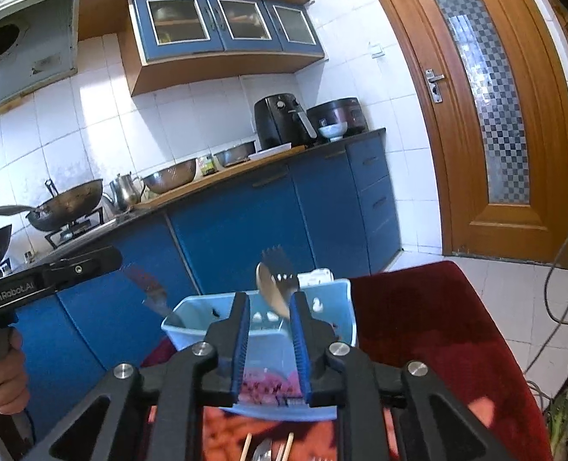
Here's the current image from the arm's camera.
Q1. Report the depth value at the spot at pixel [319, 422].
A1. Around 226mm.

Q2. Report the depth value at the spoon near [273, 294].
A2. Around 230mm.

Q3. Report the depth value at the dark fork near [278, 264].
A3. Around 238mm.

Q4. Report the depth value at the wok near [67, 204].
A4. Around 581mm.

Q5. Report the depth value at the spot at pixel [446, 180].
A5. Around 1207mm.

Q6. Report the depth value at the spot at pixel [190, 30].
A6. Around 822mm.

